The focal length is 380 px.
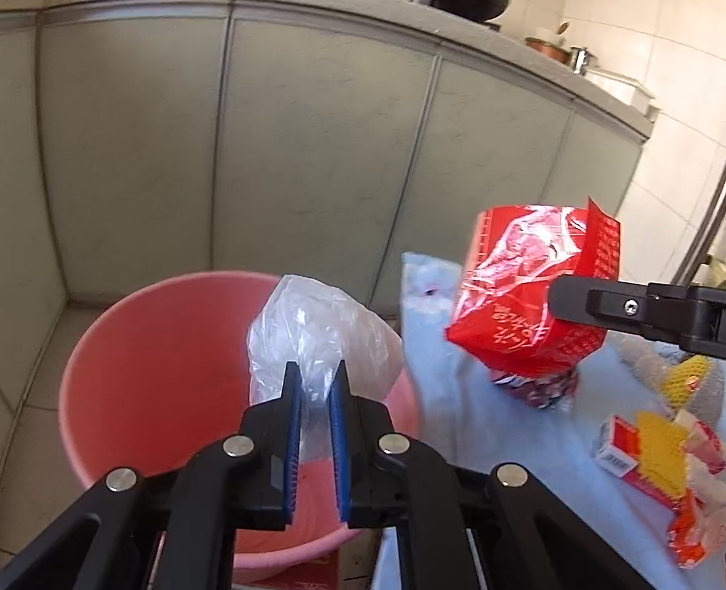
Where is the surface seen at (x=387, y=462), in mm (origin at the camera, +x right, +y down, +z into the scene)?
(6, 35, 74)

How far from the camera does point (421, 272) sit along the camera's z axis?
1.217 feet

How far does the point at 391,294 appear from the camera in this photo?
3.215ft

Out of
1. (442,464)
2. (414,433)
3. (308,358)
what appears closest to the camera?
(442,464)

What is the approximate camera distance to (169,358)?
286mm

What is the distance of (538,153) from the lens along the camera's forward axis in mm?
815

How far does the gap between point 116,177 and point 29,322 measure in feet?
1.16

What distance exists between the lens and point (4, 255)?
0.44 meters

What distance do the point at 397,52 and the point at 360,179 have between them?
272mm

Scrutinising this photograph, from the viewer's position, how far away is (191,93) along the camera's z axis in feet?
1.83

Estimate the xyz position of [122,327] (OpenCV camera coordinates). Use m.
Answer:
(-0.171, 0.026, 0.233)

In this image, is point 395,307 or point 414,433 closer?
point 414,433

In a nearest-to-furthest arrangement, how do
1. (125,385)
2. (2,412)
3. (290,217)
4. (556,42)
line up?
(125,385) → (2,412) → (290,217) → (556,42)

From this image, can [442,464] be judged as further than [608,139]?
No

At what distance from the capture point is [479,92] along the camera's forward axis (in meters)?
0.69

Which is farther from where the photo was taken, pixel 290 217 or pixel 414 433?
pixel 290 217

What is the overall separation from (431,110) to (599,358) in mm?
567

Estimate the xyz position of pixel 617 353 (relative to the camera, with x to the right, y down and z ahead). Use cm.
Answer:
(28.8, 6.7, 35.5)

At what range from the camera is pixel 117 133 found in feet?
1.82

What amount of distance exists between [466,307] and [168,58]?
656mm

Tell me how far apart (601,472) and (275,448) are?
0.28 m

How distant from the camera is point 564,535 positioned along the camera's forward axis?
5.3cm

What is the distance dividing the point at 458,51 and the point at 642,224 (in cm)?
78.2
